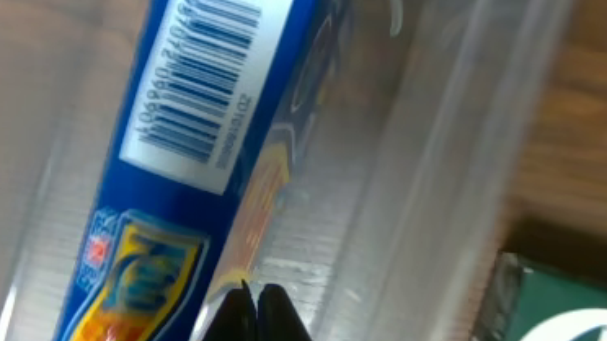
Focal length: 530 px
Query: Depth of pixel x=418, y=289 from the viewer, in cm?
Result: 19.4 cm
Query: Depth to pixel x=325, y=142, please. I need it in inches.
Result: 7.5 in
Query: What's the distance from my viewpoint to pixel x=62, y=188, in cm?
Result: 19.5 cm
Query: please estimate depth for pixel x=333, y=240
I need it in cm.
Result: 19.4 cm
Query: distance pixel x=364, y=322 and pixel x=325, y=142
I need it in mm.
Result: 66 mm
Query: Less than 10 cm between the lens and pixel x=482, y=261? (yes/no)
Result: no
